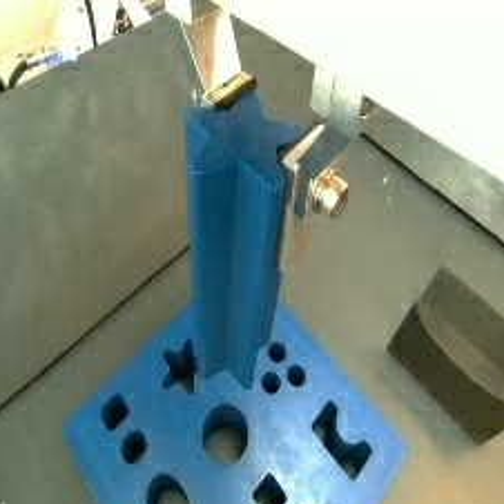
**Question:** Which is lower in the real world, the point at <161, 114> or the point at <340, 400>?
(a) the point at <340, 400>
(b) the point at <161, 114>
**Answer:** (a)

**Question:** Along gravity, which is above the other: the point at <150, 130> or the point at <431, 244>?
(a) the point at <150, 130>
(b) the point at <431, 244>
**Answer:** (a)

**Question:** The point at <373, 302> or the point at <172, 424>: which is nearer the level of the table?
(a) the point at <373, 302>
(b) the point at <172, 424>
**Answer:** (a)

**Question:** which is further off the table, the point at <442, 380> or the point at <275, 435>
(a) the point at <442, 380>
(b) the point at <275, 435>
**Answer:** (b)

